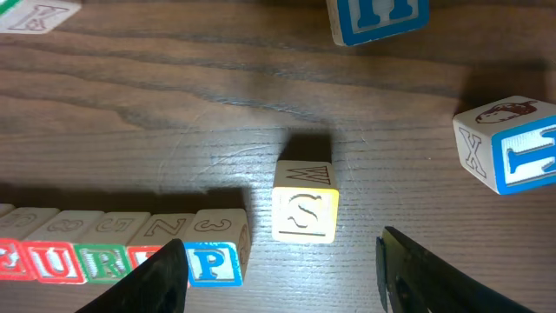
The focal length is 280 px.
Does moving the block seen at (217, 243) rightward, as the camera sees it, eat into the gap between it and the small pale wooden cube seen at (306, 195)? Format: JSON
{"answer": "yes"}
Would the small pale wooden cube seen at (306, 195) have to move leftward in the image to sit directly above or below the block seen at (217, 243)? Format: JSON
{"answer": "yes"}
